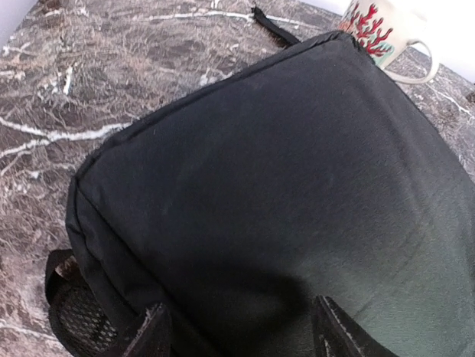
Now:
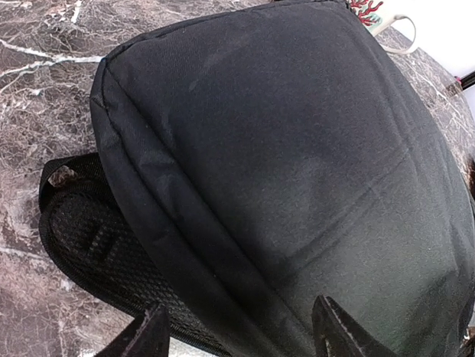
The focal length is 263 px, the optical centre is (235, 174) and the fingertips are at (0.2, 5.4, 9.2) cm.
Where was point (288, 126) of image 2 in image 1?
[279, 243]
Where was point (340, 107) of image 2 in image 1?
[345, 200]
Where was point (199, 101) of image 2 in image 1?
[174, 227]
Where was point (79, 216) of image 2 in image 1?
[84, 308]
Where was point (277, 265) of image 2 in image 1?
out of view
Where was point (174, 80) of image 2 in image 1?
[145, 202]
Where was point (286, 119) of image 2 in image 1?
[276, 235]
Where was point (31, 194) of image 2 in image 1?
[41, 280]
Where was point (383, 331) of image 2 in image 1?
out of view
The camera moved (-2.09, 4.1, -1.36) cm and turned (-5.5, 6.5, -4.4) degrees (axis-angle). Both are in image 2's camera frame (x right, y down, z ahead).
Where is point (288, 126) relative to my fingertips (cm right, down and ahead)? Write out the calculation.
Match in image 1: (279, 243)
Lens distortion: small
Corrected for the turn = (279, 243) rotated by (5.5, -6.5, 4.4) degrees = (244, 218)
Shift in y = 218 - 126 = 92 px
Pixels from centre = 218 - 174 = 44 px
Depth = (focal length · move down - pixels from centre · move ahead) / shift = (263 · 4.1 - 44 · (-1.36)) / 92 = (1078.3 - (-59.84)) / 92 = 1138.14 / 92 = 12.4 cm
Right of the camera = (x - centre x) · depth / focal length = (288 - 235) · 12.4 / 263 = 2.5 cm
Down from the camera = (y - centre y) · depth / focal length = (126 - 174) · 12.4 / 263 = -2.3 cm
From the fingertips = (right, down, depth) - fingertips = (2.5, -2.3, 12.4) - (0.2, 5.4, 9.2) = (2.3, -7.7, 3.2) cm
Would the fingertips close on that exact spot? no
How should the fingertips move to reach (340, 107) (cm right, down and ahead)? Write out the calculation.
Match in image 1: (345, 200)
Lens distortion: too large to triangulate
Depth by eye ≈ 14.2 cm
Right of the camera ≈ 6.1 cm
Down from the camera ≈ -3.9 cm
From the fingertips = (right, down, depth) - fingertips = (6.1, -3.9, 14.2) - (0.2, 5.4, 9.2) = (5.9, -9.3, 5.0) cm
Would the fingertips close on that exact spot? no
